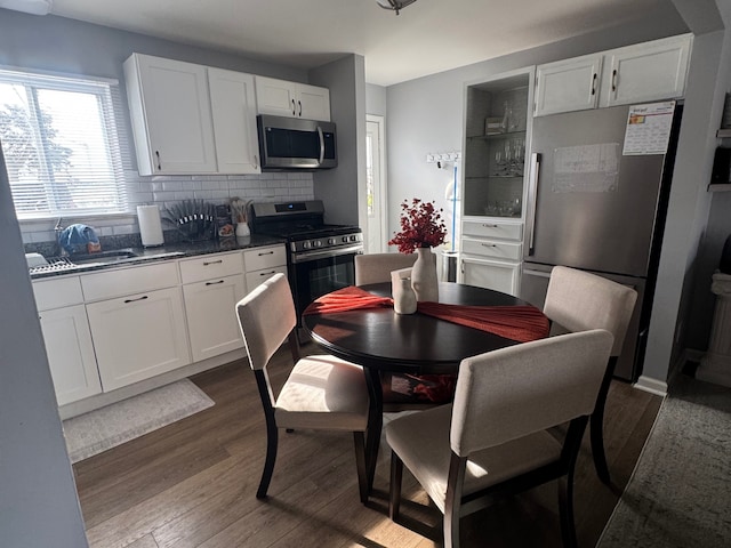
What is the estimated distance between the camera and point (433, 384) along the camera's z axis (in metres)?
2.05

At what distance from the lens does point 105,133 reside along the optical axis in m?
2.75

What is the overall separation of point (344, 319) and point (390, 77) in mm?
3446

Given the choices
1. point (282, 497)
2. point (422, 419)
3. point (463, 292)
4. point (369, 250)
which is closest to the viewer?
point (422, 419)

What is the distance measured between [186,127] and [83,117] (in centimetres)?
66

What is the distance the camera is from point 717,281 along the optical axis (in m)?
2.46

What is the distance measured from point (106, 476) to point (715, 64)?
12.3ft

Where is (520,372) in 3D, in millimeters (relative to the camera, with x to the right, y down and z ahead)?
(400, 255, 989)

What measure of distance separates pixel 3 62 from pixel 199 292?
1.79 m

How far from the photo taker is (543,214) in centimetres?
279

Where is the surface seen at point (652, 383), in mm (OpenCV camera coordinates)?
(1849, 702, 2465)

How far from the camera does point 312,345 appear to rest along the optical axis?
3324 millimetres

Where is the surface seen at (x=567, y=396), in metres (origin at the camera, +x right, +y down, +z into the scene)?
(0.58, 0.35, 1.09)

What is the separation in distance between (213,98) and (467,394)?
9.56 ft

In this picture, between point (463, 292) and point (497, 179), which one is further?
point (497, 179)

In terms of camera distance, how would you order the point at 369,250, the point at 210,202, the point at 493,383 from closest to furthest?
the point at 493,383, the point at 210,202, the point at 369,250

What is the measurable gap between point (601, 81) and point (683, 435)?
85.0 inches

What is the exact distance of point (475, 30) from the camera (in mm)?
2904

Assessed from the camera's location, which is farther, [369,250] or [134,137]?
[369,250]

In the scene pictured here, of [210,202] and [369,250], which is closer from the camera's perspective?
[210,202]

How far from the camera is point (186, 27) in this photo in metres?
2.70

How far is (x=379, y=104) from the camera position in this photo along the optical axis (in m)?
4.57

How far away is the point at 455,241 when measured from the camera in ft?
14.3
